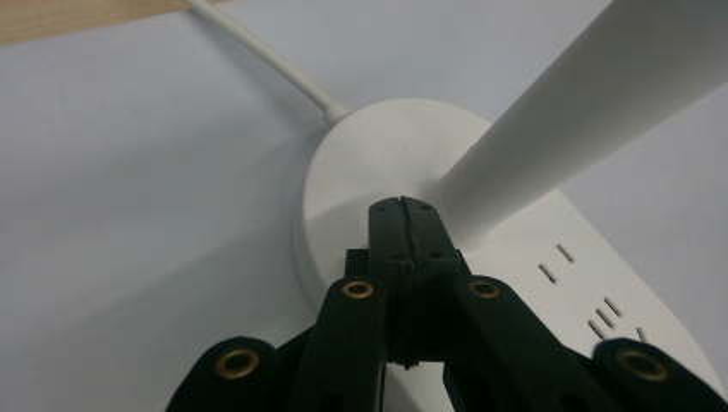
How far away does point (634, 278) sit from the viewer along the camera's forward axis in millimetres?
139

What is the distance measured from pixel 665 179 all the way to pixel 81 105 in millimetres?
294

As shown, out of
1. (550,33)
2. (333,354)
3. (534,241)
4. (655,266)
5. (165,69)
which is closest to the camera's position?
(333,354)

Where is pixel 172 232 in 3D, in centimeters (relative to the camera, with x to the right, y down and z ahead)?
(-6.7, 0.9, 12.9)

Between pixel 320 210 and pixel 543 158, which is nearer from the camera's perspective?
pixel 543 158

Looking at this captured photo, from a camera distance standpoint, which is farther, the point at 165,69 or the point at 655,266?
the point at 655,266

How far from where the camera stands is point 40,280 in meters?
0.113

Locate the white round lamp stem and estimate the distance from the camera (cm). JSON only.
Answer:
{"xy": [567, 110], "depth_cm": 7.0}

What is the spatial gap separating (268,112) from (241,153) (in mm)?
24

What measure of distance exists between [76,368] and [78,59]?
0.115 m

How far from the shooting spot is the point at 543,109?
0.074 meters

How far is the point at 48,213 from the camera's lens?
0.121 m

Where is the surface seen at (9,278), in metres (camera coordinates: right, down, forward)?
(-0.106, 0.022, 0.111)

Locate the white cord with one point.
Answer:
(258,52)

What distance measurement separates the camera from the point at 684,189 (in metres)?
0.218

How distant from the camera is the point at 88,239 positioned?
121mm

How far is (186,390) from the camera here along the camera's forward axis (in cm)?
5.1

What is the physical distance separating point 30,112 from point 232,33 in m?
0.081

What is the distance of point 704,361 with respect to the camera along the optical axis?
0.430 feet
